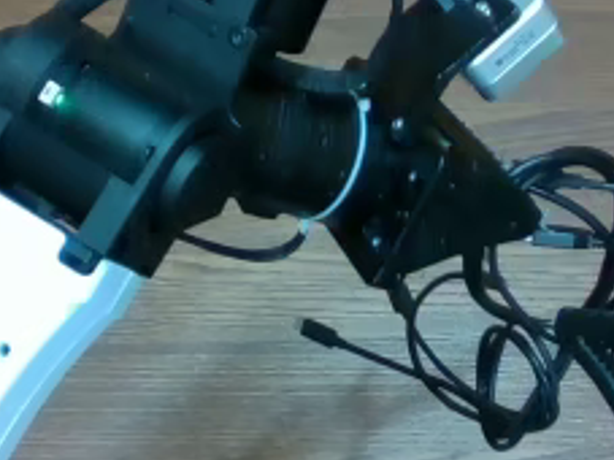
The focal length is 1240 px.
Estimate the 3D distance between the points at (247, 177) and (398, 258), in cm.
6.9
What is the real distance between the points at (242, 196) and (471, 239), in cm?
12.0
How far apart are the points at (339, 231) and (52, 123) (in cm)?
17.2
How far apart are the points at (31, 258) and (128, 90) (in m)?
0.06
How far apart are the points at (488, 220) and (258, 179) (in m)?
0.14
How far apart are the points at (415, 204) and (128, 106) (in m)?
0.14
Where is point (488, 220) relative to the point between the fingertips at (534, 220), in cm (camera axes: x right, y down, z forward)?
-2.3, 0.0, -0.8
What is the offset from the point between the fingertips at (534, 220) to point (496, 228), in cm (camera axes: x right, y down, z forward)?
-2.0, 0.4, -1.5
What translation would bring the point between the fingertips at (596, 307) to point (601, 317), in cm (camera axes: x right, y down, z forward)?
-0.7, 0.4, -3.5
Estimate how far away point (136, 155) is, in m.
0.38
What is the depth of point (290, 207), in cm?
49.7
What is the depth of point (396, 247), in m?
0.49
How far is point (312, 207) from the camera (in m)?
0.50
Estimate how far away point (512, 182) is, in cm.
54.5
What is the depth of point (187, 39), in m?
0.43
